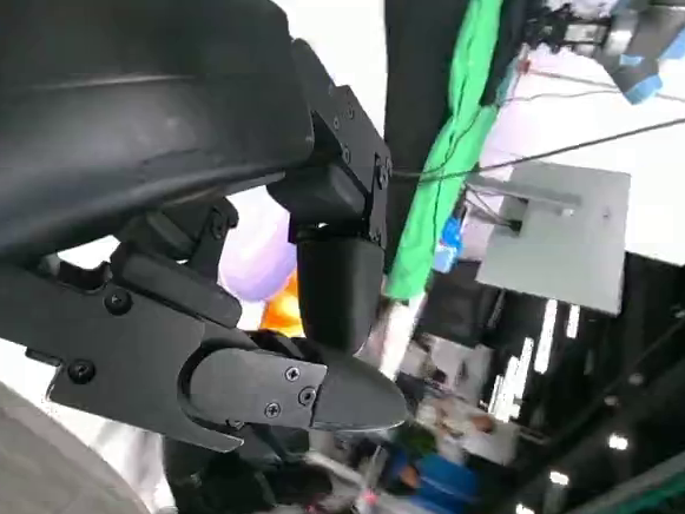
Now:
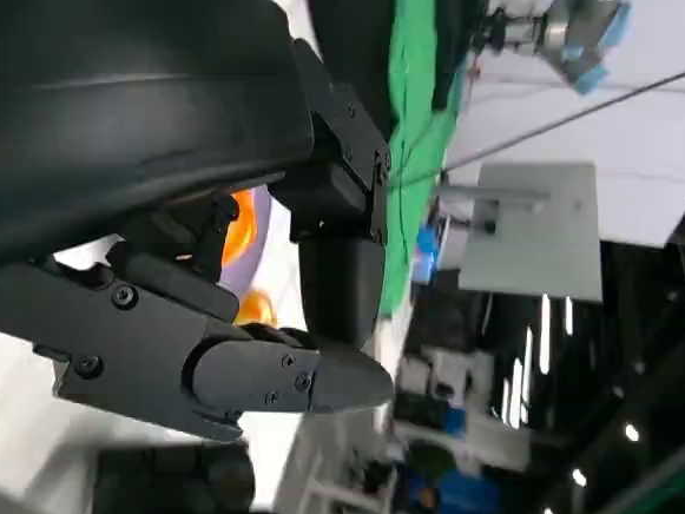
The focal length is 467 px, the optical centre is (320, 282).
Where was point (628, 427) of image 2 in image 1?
[616, 436]
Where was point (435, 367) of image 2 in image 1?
[432, 350]
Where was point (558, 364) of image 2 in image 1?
[555, 366]
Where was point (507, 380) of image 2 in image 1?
[500, 375]
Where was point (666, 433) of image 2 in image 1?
[654, 446]
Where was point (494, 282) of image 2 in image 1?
[509, 280]
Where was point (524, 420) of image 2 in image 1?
[513, 415]
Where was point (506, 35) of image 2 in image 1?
[567, 33]
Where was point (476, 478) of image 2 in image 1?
[458, 464]
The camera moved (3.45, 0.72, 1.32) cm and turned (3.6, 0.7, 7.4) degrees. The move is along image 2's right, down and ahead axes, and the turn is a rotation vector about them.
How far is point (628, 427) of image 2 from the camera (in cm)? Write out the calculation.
In image 1: (616, 436)
Lens distortion: small
Without the rotation = (616, 436) rotated by (-3.6, -0.7, -7.4) degrees = (633, 428)
Parallax in x = 633 - 628 = 5 px, too small to triangulate
Depth by eye ≈ 275.4 cm
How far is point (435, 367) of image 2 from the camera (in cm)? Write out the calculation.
In image 1: (432, 350)
Lens distortion: small
Without the rotation = (432, 350) rotated by (-3.6, -0.7, -7.4) degrees = (437, 365)
Parallax in x = 437 - 435 = 2 px, too small to triangulate
Depth by eye ≈ 475.2 cm
